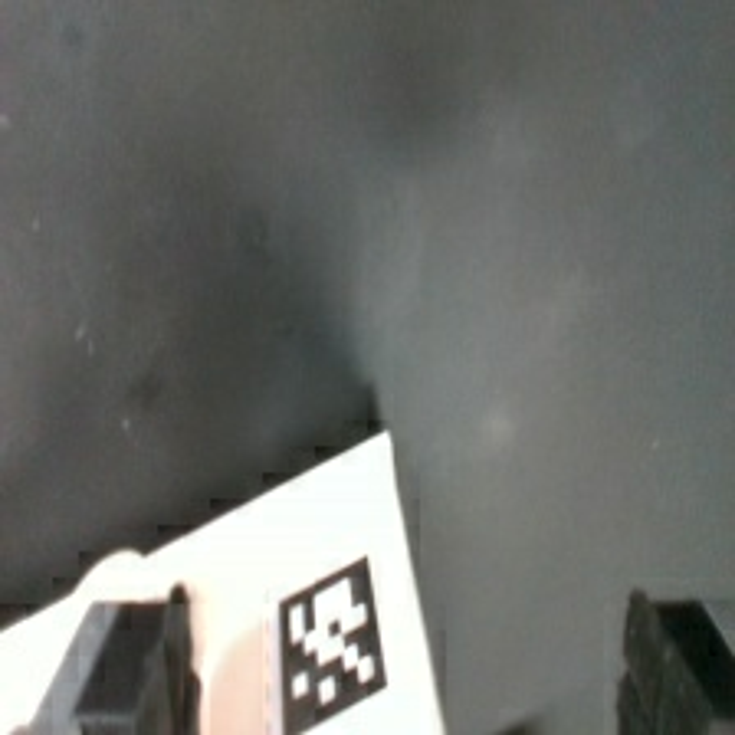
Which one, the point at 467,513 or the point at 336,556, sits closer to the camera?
the point at 336,556

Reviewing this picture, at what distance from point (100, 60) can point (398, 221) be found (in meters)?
0.062

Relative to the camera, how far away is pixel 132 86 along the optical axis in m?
0.100

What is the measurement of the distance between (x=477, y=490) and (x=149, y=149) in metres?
0.093

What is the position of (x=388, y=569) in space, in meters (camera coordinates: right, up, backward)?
(0.004, -0.026, -0.115)

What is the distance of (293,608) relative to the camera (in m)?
0.115

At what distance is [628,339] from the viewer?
0.446 ft

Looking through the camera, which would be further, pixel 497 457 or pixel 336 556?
pixel 497 457

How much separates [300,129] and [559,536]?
0.324ft

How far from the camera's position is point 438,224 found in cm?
11.9

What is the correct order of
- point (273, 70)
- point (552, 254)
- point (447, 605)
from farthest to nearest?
point (447, 605) > point (552, 254) > point (273, 70)

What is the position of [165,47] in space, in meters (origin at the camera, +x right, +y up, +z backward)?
(-0.040, 0.034, -0.100)

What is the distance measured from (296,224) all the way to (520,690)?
112 millimetres

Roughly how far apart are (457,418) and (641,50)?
0.207 feet

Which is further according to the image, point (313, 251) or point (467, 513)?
point (467, 513)

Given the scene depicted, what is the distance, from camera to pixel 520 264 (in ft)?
0.409

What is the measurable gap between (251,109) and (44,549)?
78 millimetres

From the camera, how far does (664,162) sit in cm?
12.4

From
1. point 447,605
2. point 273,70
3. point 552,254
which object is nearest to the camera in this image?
point 273,70

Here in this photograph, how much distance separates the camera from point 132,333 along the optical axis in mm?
113

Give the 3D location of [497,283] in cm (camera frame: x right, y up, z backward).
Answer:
(3.0, 1.1, -12.5)

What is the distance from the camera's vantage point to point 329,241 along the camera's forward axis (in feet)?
0.378

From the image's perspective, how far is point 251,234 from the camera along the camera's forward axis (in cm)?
11.2
